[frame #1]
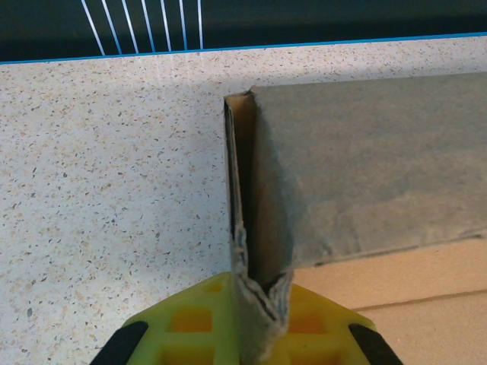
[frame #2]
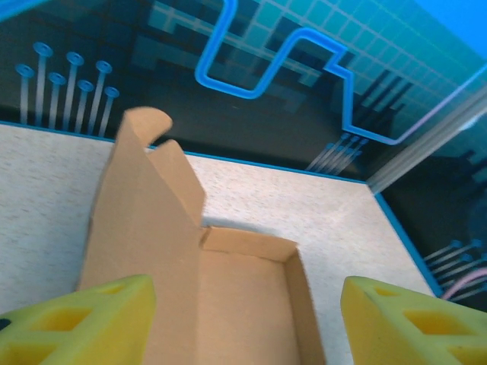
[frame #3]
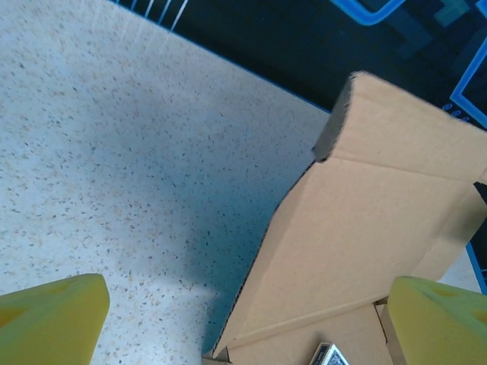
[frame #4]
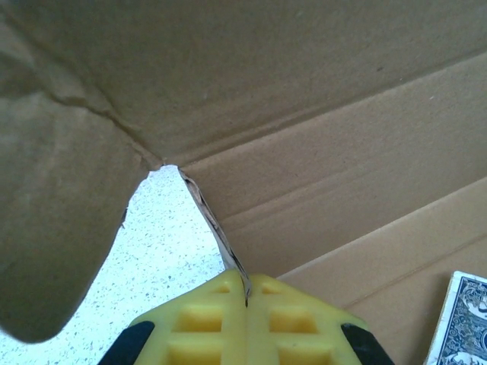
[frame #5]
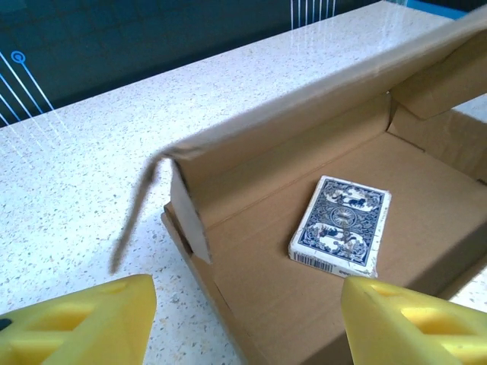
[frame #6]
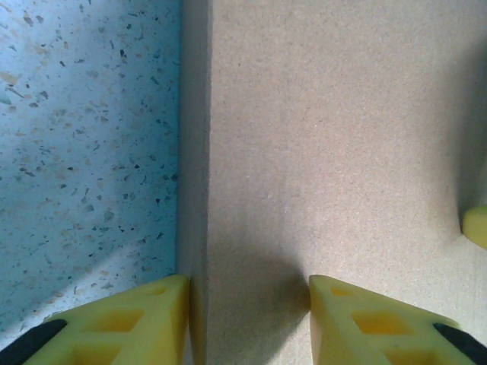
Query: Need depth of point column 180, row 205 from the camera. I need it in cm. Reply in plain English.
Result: The camera is 11.1 centimeters from point column 180, row 205.
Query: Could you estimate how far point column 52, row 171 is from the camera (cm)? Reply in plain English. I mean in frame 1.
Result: Somewhere near 24.7 centimeters.
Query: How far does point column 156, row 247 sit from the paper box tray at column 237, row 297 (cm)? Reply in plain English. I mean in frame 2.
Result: Just about 17.2 centimeters.
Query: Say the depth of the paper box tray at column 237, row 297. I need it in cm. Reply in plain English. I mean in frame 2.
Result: 43.9 centimeters from the camera.
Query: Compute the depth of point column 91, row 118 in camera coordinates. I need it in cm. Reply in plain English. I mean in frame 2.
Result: It's 48.3 centimeters away.
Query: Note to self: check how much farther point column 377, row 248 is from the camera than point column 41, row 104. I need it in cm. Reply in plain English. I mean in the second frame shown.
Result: I'd say 27.1 centimeters.
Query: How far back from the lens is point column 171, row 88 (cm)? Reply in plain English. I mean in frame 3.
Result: I'd say 35.7 centimeters.
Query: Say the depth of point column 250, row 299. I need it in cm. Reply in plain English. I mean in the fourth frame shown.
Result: 7.4 centimeters or so.
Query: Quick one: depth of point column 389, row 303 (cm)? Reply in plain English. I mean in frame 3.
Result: Around 9.3 centimeters.
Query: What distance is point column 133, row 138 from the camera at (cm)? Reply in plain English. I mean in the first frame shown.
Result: It's 26.8 centimeters away.
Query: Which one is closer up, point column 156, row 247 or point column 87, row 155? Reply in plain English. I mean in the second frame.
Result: Looks like point column 156, row 247.
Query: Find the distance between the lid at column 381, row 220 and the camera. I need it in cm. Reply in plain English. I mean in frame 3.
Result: Approximately 25.7 centimeters.
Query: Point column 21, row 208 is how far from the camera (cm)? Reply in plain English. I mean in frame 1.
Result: About 22.9 centimeters.
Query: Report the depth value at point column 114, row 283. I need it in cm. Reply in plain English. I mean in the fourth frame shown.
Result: About 32.0 centimeters.
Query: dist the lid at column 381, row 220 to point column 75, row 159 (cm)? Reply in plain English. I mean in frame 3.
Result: 27.5 centimeters
